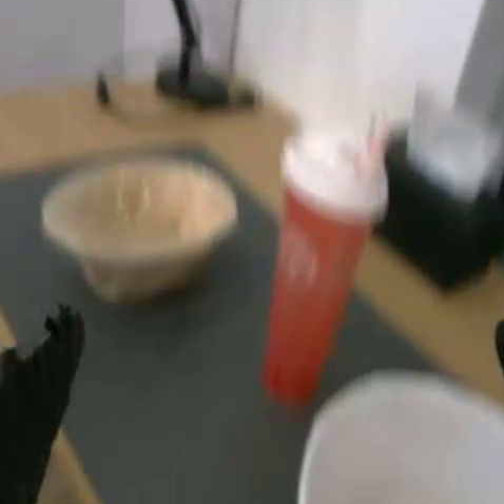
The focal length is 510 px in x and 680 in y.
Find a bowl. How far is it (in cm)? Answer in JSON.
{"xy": [142, 223], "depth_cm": 62.3}
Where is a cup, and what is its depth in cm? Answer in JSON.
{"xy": [332, 170], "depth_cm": 41.3}
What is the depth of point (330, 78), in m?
0.96
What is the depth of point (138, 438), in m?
0.47
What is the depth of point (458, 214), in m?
0.67
